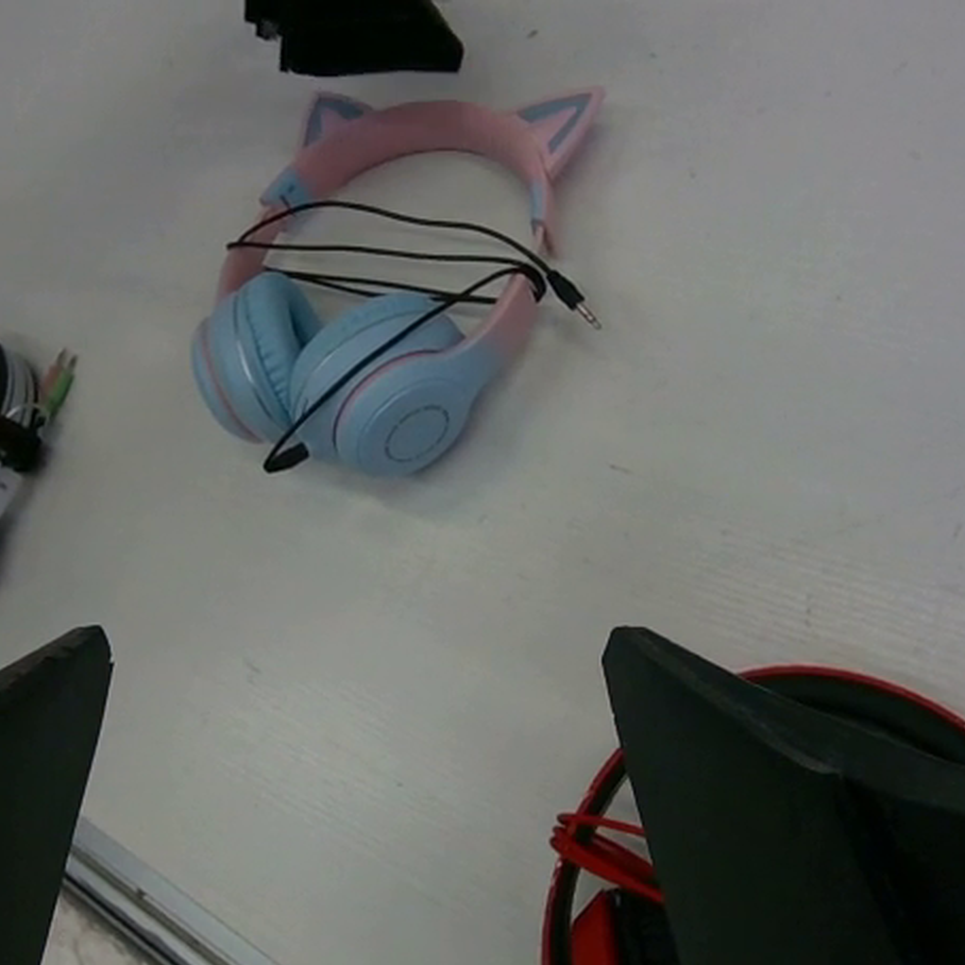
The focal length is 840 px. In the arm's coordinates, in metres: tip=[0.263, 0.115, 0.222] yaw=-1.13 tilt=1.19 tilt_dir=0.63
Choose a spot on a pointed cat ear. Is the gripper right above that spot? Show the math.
Pointed cat ear: at (560, 122)
Spot straight below the gripper: (599, 718)
Gap right in the picture: about 0.012 m (as if seen from straight overhead; perspective puts the point's pixel left of the landing spot)
Gap up in the picture: about 0.283 m
Picture right, in the arm's axes = (cos(yaw), sin(yaw)) = (cos(-1.13), sin(-1.13)) = (0.427, -0.904)
Picture up, in the arm's axes = (-sin(yaw), cos(yaw)) = (0.904, 0.427)
Move = gap right * picture right + gap up * picture up = 0.012 * (0.427, -0.904) + 0.283 * (0.904, 0.427) = (0.261, 0.110) m
Goal = tip + move = (0.263, 0.115) + (0.261, 0.110) = (0.524, 0.225) m
Length of the move = sqrt(0.261^2 + 0.110^2) = 0.283 m
Lined up (within 0.02 m)? 0.283 >= 0.02, so no
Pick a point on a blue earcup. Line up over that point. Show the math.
Blue earcup: at (258, 328)
Spot straight below the gripper: (599, 718)
Gap right in the picture: about -0.111 m
Gap up in the picture: about 0.162 m
Picture right, in the arm's axes = (cos(yaw), sin(yaw)) = (cos(-1.13), sin(-1.13)) = (0.427, -0.904)
Picture up, in the arm's axes = (-sin(yaw), cos(yaw)) = (0.904, 0.427)
Move = gap right * picture right + gap up * picture up = -0.111 * (0.427, -0.904) + 0.162 * (0.904, 0.427) = (0.099, 0.170) m
Goal = tip + move = (0.263, 0.115) + (0.099, 0.170) = (0.362, 0.285) m
Length of the move = sqrt(0.099^2 + 0.170^2) = 0.197 m
Lined up to begin with (within 0.02 m)? 0.197 >= 0.02, so no
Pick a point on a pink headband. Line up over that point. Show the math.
Pink headband: at (351, 137)
Spot straight below the gripper: (599, 718)
Gap right in the picture: about -0.099 m
Gap up in the picture: about 0.312 m
Picture right, in the arm's axes = (cos(yaw), sin(yaw)) = (cos(-1.13), sin(-1.13)) = (0.427, -0.904)
Picture up, in the arm's axes = (-sin(yaw), cos(yaw)) = (0.904, 0.427)
Move = gap right * picture right + gap up * picture up = -0.099 * (0.427, -0.904) + 0.312 * (0.904, 0.427) = (0.240, 0.223) m
Goal = tip + move = (0.263, 0.115) + (0.240, 0.223) = (0.503, 0.338) m
Length of the move = sqrt(0.240^2 + 0.223^2) = 0.328 m
Lined up to begin with (within 0.02 m)? 0.328 >= 0.02, so no
